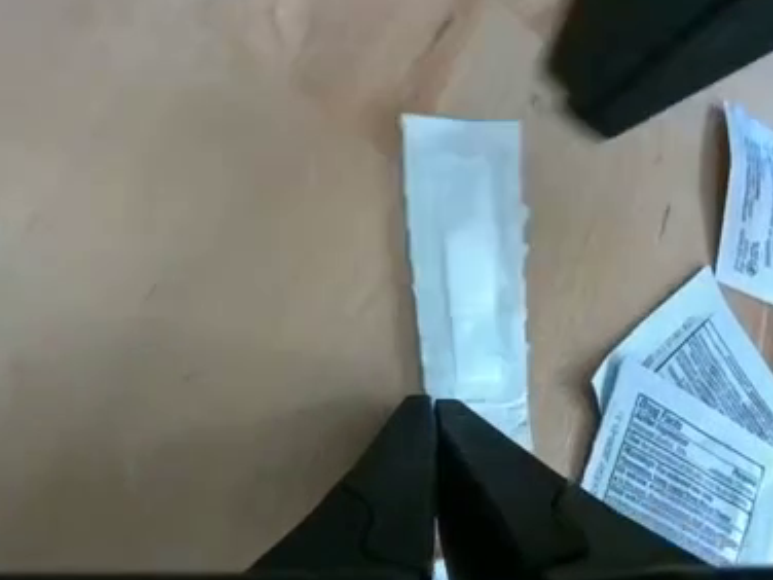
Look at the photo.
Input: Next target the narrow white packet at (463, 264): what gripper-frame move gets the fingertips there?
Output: 0.3 centimetres right, 2.4 centimetres up, 1.9 centimetres forward.
